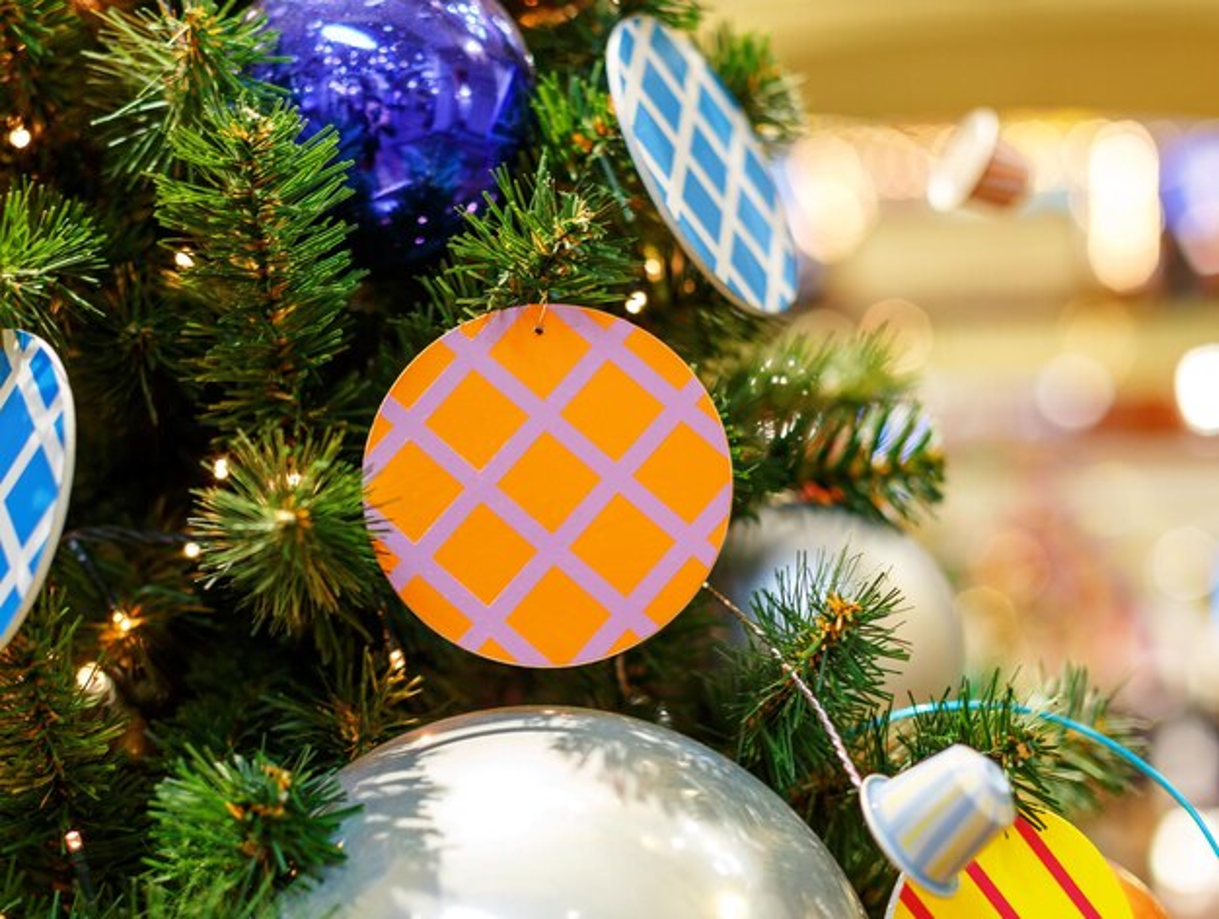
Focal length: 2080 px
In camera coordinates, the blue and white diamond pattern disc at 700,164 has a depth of 633mm.
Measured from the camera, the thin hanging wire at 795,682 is 567mm away.
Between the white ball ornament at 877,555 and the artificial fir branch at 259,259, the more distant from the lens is the white ball ornament.
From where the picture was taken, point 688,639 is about 660mm away.
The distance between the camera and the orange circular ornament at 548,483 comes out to 561mm.
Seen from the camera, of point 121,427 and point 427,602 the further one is point 121,427.
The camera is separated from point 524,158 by 629mm.
